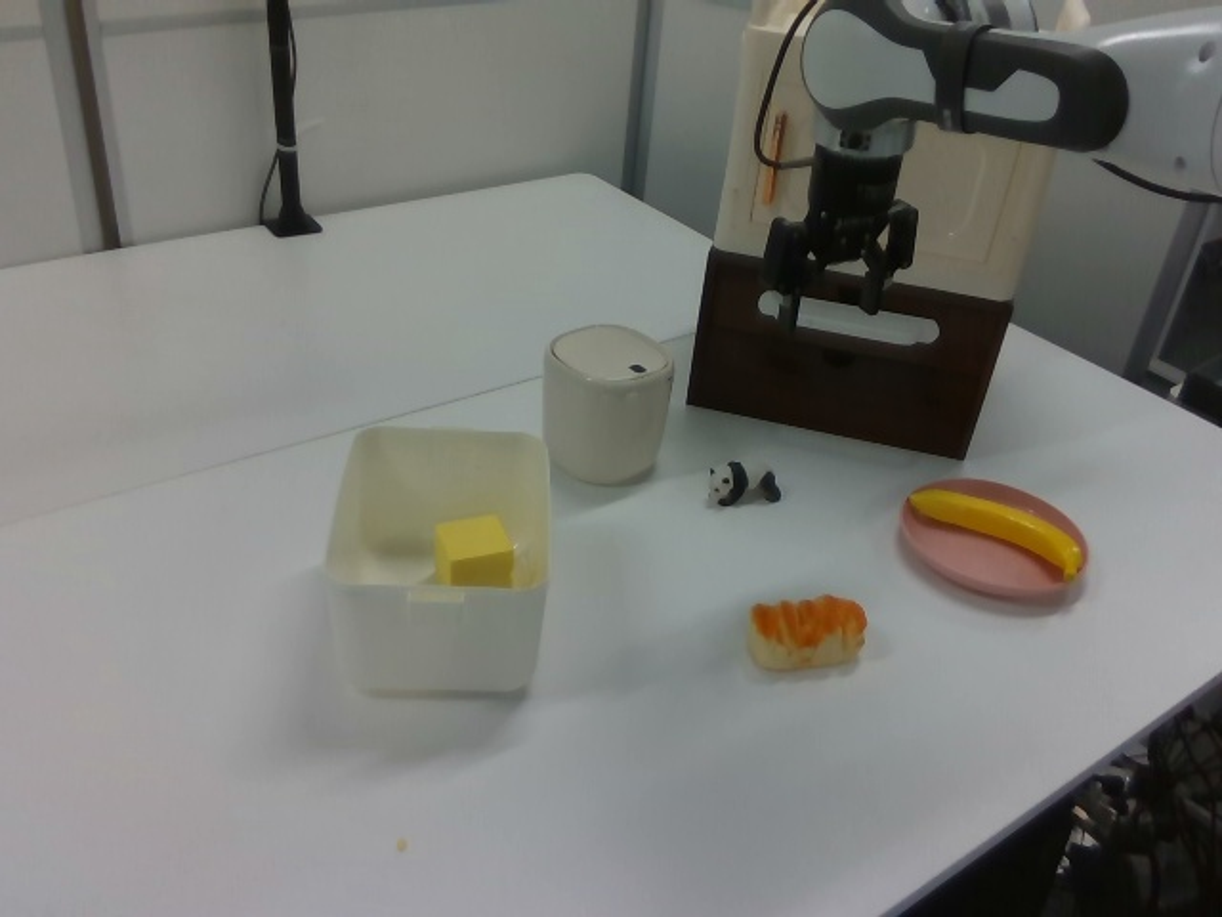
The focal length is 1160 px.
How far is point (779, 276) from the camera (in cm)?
102.4
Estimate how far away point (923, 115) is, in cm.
77.7
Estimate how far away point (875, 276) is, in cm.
108.7
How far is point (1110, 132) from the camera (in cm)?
69.1
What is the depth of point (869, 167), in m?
0.973
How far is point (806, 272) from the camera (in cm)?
103.5
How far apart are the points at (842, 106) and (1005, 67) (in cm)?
13.3
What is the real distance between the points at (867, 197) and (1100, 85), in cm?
31.6
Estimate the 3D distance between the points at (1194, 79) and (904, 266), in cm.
42.9
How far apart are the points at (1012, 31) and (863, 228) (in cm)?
23.1
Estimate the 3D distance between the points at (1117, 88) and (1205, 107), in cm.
4.9
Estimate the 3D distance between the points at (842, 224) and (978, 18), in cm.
23.3
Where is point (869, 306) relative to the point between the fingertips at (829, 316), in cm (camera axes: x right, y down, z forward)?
4.0, -1.0, 1.1
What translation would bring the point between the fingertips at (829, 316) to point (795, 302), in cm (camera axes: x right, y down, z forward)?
-3.9, -0.7, -4.0
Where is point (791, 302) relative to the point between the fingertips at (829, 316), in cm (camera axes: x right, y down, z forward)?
-4.2, -0.7, -3.8
